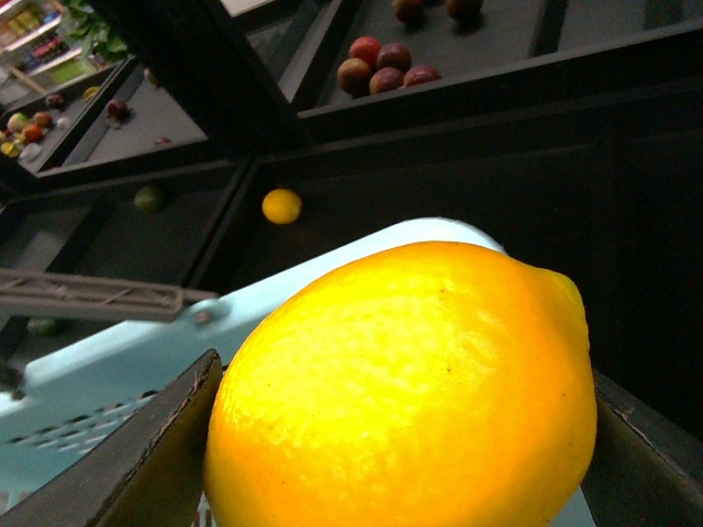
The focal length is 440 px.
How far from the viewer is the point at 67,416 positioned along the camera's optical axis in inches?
9.36

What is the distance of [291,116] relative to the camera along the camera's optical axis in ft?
2.789

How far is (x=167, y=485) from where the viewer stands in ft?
0.247

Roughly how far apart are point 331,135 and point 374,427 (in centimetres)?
88.5

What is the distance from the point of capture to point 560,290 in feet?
0.277

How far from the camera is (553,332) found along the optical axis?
2.85 inches

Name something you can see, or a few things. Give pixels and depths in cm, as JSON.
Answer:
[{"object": "basket", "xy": [131, 351], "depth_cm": 19.6}, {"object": "small yellow fruit", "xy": [282, 204], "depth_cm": 83.2}, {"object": "lemon", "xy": [394, 406], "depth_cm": 6.4}]

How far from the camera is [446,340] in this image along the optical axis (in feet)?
0.219

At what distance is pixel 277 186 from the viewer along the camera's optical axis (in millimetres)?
936

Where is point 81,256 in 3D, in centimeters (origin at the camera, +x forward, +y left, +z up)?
(111.2, 69.2, 3.2)

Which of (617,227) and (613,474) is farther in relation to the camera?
(617,227)

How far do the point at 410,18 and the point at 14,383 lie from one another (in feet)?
3.613

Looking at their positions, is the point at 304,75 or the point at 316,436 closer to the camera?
the point at 316,436

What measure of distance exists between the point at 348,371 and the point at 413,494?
19 millimetres

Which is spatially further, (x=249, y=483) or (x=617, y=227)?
(x=617, y=227)

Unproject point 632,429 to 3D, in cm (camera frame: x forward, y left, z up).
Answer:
(7.4, -4.8, -2.7)

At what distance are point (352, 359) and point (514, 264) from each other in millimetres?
36

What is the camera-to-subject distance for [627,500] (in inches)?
2.99
